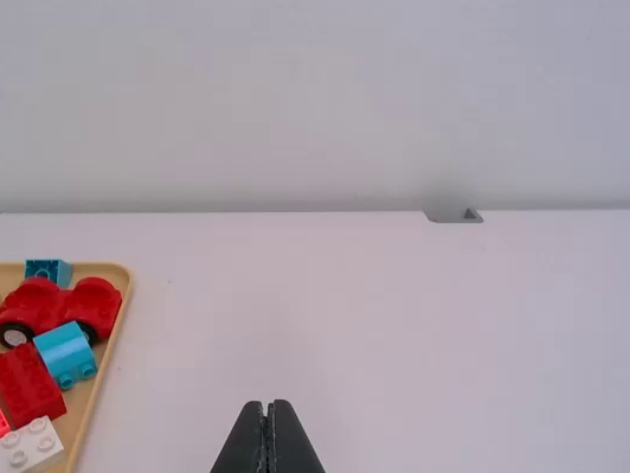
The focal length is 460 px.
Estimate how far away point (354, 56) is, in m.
0.51
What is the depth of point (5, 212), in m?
0.59
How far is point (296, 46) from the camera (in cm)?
50.1
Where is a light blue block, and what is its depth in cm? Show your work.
Location: (65, 350)
Opposite edges: (54, 330), (79, 380)
Apparent size = √((79 − 54)² + (380 − 330)²) = 56 px
Physical size ≈ 4.0 cm
Distance from the camera = focal length × physical size / apparent size = 460 × 4.0 / 56 = 32.9 cm
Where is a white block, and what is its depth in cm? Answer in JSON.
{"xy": [26, 451], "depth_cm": 27.9}
